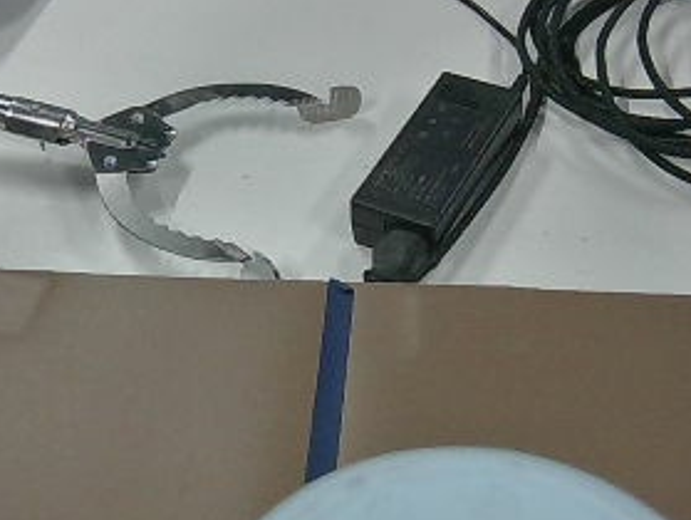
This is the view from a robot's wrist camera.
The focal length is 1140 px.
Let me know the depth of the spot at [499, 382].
It's 39.9 centimeters away.
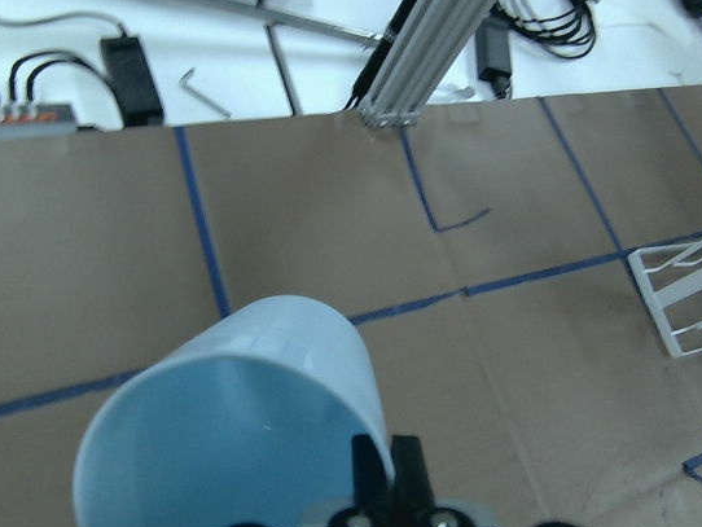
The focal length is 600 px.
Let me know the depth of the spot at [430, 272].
It's 63.4 centimeters away.
